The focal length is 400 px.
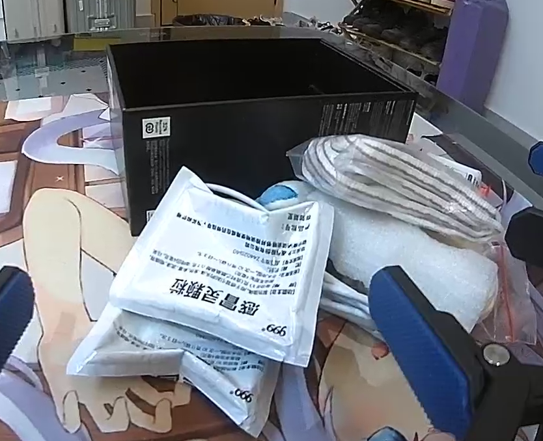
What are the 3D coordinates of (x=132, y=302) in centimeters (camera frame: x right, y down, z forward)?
(-5.2, 3.3, 14.6)

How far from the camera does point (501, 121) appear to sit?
1426 mm

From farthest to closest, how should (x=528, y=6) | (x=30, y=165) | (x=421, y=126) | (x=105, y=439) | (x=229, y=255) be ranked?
(x=528, y=6)
(x=421, y=126)
(x=30, y=165)
(x=229, y=255)
(x=105, y=439)

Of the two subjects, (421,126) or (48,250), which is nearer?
(48,250)

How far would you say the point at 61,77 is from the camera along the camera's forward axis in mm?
376

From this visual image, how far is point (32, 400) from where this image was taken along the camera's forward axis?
4.84 inches

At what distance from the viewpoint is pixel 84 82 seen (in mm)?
366

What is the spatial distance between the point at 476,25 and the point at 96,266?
1.449 metres

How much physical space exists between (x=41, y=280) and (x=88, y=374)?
0.067 m

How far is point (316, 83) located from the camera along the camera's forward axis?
31.8 centimetres

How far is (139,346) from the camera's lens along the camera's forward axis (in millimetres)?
145

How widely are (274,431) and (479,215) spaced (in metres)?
0.125

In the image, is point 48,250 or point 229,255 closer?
point 229,255

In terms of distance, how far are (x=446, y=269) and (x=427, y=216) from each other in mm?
30

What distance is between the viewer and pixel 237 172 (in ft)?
0.669

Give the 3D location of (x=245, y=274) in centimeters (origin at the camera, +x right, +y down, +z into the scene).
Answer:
(-0.9, 2.1, 15.1)

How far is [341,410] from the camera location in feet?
0.480

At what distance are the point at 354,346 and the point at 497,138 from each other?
0.337 metres

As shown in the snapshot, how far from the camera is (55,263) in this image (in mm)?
179

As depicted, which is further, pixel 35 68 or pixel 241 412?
pixel 35 68

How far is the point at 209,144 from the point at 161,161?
0.98 inches

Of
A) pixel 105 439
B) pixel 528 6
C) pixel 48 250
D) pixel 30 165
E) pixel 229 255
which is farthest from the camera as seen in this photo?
pixel 528 6

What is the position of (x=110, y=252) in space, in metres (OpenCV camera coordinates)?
(-0.081, 0.018, 0.192)
